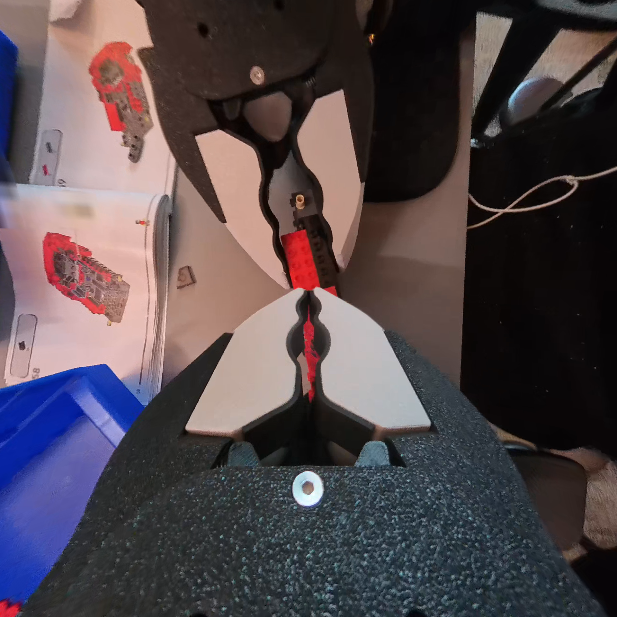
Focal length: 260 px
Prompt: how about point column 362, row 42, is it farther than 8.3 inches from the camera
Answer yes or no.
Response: no

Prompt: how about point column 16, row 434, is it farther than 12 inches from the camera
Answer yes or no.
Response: no

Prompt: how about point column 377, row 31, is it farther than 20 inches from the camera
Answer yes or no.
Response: no

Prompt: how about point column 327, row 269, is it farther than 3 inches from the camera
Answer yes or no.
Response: yes

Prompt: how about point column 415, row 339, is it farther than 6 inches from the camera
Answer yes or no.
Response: yes

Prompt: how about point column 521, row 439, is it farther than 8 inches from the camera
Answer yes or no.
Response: yes

